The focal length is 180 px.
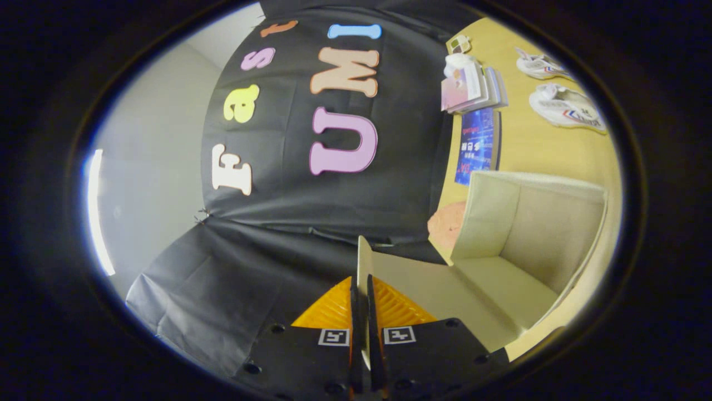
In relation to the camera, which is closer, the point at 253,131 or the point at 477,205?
the point at 477,205

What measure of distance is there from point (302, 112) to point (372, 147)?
0.370 metres

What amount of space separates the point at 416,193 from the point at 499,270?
61.4cm

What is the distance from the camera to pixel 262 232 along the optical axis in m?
0.822

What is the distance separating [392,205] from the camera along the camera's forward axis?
32.62 inches

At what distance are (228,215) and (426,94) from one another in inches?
49.88

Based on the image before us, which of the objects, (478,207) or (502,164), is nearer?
(478,207)

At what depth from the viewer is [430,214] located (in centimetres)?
83.4

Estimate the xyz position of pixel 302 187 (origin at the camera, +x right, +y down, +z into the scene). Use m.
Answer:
(-0.268, -0.107, 0.809)

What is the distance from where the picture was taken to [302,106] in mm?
677

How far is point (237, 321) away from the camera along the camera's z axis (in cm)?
40.9

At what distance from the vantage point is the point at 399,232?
0.848 m

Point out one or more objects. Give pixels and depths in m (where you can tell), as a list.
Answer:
- blue book (477, 146): 0.418 m
- beige fabric storage box (534, 234)
- wooden table (534, 145)

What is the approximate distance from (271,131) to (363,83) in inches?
19.50

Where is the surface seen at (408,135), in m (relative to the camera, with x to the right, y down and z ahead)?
(0.212, -0.363, 0.728)

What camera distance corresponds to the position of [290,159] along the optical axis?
29.99 inches

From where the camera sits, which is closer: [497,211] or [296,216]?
[497,211]

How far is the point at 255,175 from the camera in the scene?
0.783 metres
